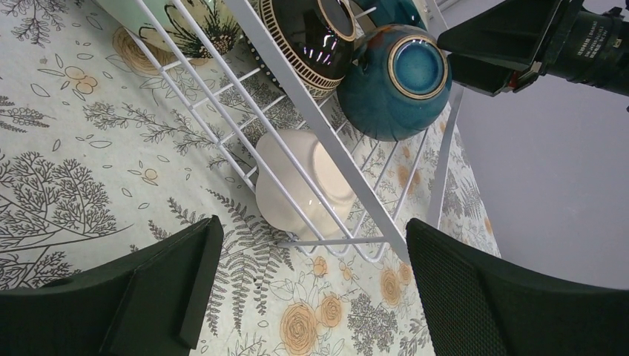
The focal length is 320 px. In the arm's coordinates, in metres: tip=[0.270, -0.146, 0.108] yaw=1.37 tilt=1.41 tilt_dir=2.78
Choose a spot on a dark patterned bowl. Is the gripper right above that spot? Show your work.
Dark patterned bowl: pixel (311, 26)
Going straight down, the gripper lands at: (204, 257)
Offset right in the picture ≈ 0.018 m
Offset up in the picture ≈ 0.175 m
Picture right, in the arm's axes = (cos(yaw), sin(yaw)) = (cos(1.37), sin(1.37)) = (0.199, 0.980)
Picture up, in the arm's axes = (-sin(yaw), cos(yaw)) = (-0.980, 0.199)
Move = offset right · picture right + offset up · picture up = 0.018 · (0.199, 0.980) + 0.175 · (-0.980, 0.199) = (-0.168, 0.052) m
Goal = tip + move = (0.270, -0.146) + (-0.168, 0.052) = (0.102, -0.094) m
Distance to move = √((-0.168)² + 0.052²) = 0.176 m
Lined up (within 0.02 m)? 0.176 ≥ 0.02, so no
